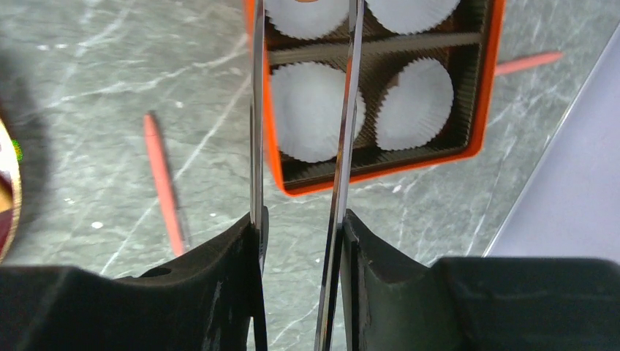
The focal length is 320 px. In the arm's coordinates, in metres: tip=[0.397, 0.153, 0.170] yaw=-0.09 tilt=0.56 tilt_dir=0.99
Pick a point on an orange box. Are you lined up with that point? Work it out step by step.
Orange box: at (295, 188)
Where the gripper would land: (271, 150)
Gap right in the image ≈ 0.019 m
Gap up in the image ≈ -0.035 m
Image right, in the arm's axes = (cos(yaw), sin(yaw)) = (cos(-0.09), sin(-0.09)) = (0.996, -0.090)
Image up, in the arm's axes = (-sin(yaw), cos(yaw)) = (0.090, 0.996)
Move = gap right * image right + gap up * image up = 0.019 * (0.996, -0.090) + (-0.035) * (0.090, 0.996) = (0.016, -0.037) m
Target = tip + move = (0.397, 0.153) + (0.016, -0.037) = (0.413, 0.116) m
Length of the move = sqrt(0.016^2 + (-0.037)^2) = 0.040 m
Lined up (within 0.02 m)? 0.040 >= 0.02, so no
